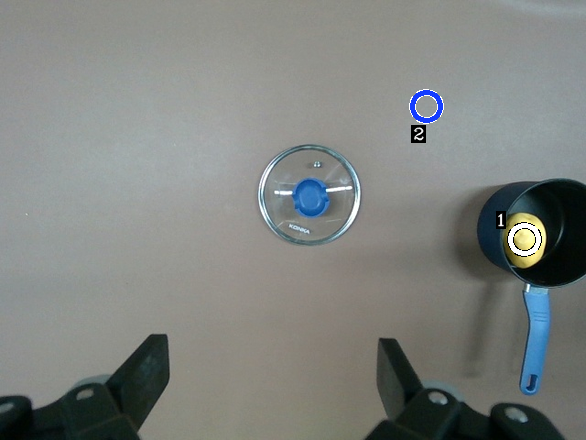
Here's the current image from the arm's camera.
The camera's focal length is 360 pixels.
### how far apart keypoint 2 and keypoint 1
0.266 meters

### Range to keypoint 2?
0.595 meters

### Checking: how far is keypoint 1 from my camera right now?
0.555 meters

